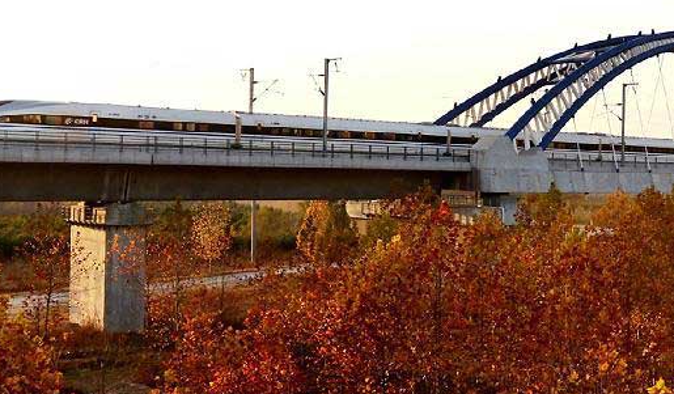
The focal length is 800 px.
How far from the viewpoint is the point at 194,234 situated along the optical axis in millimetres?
55410

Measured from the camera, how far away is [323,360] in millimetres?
29698

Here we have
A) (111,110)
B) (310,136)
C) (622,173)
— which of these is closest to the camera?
(111,110)

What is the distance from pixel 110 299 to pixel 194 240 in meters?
11.9

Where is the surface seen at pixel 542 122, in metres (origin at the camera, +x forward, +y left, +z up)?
(68.80, -17.84, 6.47)

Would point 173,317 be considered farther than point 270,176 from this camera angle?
No

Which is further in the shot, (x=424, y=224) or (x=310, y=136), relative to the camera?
(x=310, y=136)

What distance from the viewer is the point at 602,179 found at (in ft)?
215

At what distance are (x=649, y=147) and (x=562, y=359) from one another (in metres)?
61.8

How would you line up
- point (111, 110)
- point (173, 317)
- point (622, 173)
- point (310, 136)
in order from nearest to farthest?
point (173, 317), point (111, 110), point (310, 136), point (622, 173)

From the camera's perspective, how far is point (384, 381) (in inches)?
812

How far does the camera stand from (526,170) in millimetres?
59999

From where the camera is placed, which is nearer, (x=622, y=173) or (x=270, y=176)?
(x=270, y=176)

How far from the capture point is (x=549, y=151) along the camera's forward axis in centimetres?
6407

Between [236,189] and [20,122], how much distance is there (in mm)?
11898

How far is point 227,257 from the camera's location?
73746 millimetres

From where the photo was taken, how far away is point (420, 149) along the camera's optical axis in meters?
54.5

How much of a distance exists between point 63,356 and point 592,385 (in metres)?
26.9

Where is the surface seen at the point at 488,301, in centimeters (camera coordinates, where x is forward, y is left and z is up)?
(2246, -428, -294)

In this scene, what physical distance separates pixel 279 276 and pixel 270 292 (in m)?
3.73

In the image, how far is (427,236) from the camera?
21.2 meters

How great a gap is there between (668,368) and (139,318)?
28.3m

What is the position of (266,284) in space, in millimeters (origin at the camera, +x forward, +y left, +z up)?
(38833, 3375, -4209)
